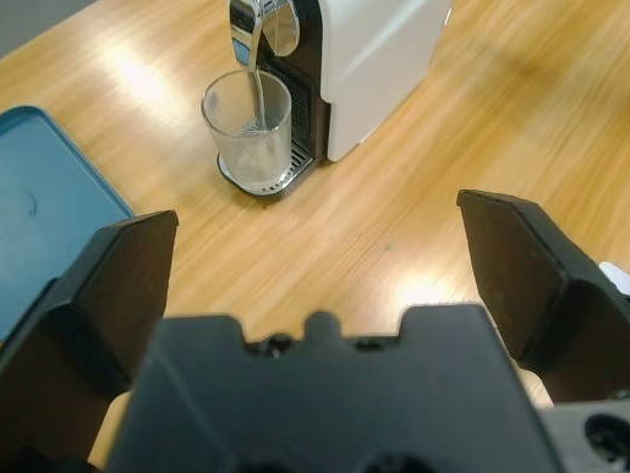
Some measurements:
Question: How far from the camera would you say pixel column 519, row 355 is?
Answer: 0.088 metres

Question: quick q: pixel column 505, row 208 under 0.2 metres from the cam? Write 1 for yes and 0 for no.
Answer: 1

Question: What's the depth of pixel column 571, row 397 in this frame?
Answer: 0.077 metres

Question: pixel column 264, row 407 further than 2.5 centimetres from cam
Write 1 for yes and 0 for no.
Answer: 1

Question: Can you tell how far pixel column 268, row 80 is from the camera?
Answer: 0.311 metres

